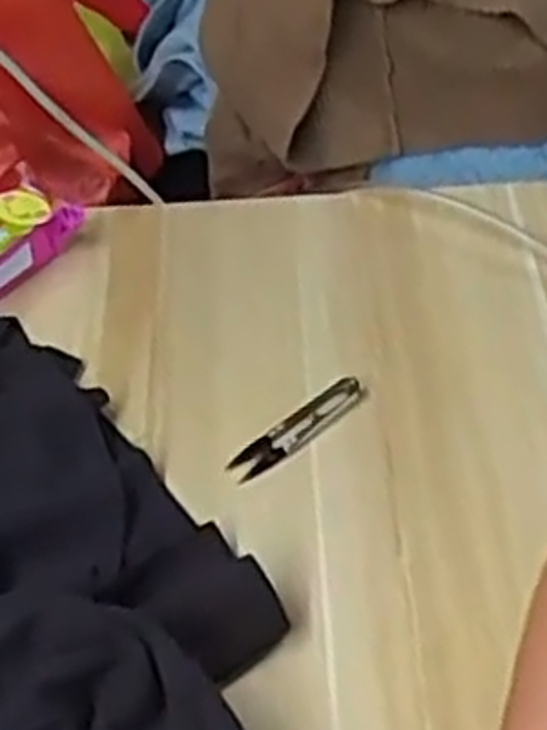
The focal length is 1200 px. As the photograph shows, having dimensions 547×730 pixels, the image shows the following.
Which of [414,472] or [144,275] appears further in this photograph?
[144,275]

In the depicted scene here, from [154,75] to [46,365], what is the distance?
1.351 ft

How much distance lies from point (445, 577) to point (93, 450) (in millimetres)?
220

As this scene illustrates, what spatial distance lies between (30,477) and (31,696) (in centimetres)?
15.5

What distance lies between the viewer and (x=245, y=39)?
0.95 metres

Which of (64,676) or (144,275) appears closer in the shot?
(64,676)

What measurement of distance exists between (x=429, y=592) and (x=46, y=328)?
314 mm

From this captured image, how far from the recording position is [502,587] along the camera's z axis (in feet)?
2.23

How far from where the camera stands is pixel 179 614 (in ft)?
2.12

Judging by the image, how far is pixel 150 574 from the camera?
26.06 inches

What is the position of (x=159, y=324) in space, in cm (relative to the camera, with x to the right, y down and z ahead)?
(-7.9, -2.8, 83.0)

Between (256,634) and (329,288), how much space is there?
28.2 cm

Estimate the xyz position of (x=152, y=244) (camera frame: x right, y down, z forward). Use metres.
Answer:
(-0.091, -0.090, 0.889)

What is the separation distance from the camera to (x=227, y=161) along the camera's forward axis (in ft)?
3.37

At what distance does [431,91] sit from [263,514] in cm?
41.9

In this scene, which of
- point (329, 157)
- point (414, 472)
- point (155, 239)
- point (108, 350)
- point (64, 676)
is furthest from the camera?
point (329, 157)

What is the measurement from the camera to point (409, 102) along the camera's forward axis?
96.9 centimetres

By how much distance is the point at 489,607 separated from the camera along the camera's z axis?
0.67 metres

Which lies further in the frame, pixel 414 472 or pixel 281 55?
pixel 281 55

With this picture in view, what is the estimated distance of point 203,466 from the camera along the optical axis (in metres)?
0.74

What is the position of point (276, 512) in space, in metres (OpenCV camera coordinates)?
(0.002, 0.086, 0.719)

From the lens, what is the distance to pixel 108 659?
0.59 meters

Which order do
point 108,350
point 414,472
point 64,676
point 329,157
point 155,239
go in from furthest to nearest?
point 329,157 > point 155,239 > point 108,350 > point 414,472 > point 64,676
